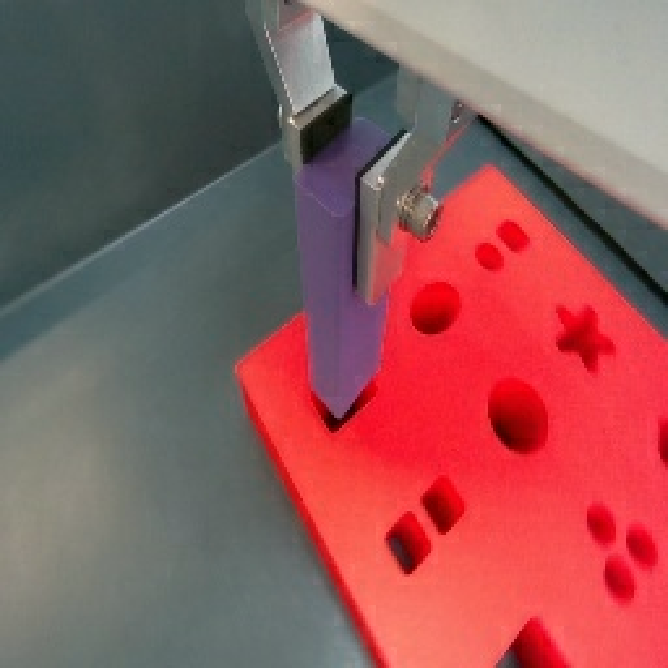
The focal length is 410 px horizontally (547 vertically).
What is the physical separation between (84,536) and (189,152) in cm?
23.2

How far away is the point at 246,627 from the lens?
9.14 inches

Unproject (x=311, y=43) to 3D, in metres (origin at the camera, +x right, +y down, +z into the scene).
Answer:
(-0.004, -0.065, 0.121)

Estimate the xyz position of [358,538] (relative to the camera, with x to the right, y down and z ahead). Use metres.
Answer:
(0.016, 0.078, 0.206)

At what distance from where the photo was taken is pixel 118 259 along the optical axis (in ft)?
1.09

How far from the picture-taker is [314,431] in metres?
0.23

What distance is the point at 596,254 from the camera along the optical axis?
0.34 m

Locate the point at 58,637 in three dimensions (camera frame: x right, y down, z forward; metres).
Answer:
(-0.151, 0.129, 0.228)

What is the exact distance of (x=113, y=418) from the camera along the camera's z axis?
279 millimetres

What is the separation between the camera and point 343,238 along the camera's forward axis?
131mm

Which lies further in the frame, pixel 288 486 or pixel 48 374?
pixel 48 374

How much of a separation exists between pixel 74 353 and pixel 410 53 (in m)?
0.30

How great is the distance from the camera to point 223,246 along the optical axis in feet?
1.12

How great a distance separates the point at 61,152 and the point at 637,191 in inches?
13.26

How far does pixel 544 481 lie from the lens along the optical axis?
0.719 feet

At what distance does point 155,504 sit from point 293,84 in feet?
0.71

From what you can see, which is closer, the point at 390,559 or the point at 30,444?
the point at 390,559

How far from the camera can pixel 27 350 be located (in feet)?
0.98

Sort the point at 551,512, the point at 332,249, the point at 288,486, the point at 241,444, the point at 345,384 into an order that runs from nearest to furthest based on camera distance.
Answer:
the point at 332,249 → the point at 345,384 → the point at 551,512 → the point at 288,486 → the point at 241,444

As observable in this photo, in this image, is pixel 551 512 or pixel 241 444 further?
pixel 241 444

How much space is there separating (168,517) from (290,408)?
0.10 m

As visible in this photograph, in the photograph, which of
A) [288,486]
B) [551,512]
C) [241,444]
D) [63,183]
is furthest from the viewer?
[63,183]

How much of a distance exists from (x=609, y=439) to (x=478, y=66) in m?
0.22
